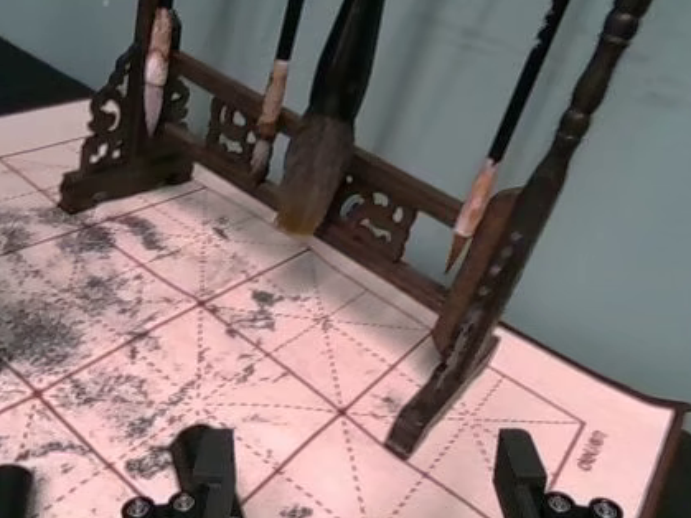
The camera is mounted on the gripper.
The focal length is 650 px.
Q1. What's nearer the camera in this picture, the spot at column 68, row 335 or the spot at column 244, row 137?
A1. That's the spot at column 68, row 335.

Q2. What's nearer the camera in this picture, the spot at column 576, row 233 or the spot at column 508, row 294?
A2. That's the spot at column 508, row 294.

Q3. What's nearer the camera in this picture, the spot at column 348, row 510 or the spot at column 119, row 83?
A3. That's the spot at column 348, row 510.

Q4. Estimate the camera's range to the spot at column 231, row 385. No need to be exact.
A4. It's roughly 32cm from the lens.

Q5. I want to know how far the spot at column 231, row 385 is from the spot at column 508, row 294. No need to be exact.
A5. Around 14cm.

